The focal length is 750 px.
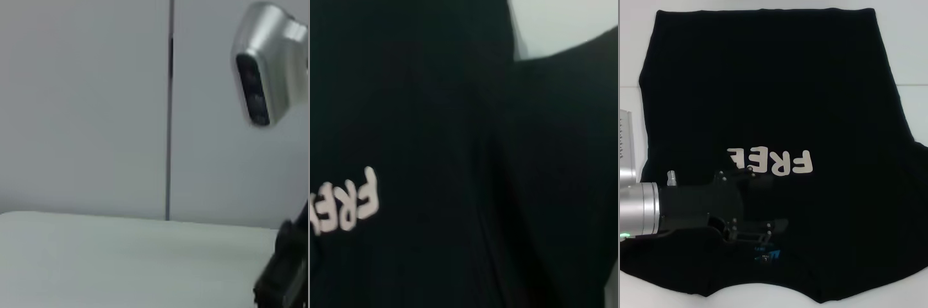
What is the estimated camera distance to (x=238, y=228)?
0.84 meters

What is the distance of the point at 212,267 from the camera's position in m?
0.72

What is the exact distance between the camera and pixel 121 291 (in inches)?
25.73

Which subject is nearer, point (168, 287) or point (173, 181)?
point (168, 287)

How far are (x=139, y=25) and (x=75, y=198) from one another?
0.22 meters

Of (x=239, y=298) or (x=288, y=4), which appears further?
(x=288, y=4)

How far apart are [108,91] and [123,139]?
0.191 ft

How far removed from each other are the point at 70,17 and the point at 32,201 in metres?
0.23

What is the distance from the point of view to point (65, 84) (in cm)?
87.5

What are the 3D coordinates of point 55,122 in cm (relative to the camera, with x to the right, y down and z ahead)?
(-11.6, -3.8, 88.7)

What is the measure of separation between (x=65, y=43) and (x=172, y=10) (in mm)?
127

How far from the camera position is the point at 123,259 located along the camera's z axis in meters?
0.73

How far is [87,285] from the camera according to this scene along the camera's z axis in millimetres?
665

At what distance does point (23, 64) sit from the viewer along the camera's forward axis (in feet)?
2.88

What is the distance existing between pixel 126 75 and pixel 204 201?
17.2 centimetres

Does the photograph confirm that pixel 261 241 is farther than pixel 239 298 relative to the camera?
Yes

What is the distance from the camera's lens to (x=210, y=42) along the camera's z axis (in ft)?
2.76

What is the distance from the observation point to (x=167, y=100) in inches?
33.97

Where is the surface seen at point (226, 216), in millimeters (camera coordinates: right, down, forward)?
(84, 73, 877)

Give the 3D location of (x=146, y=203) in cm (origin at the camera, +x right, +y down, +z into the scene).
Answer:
(-0.9, 5.8, 89.0)

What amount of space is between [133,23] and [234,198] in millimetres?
230
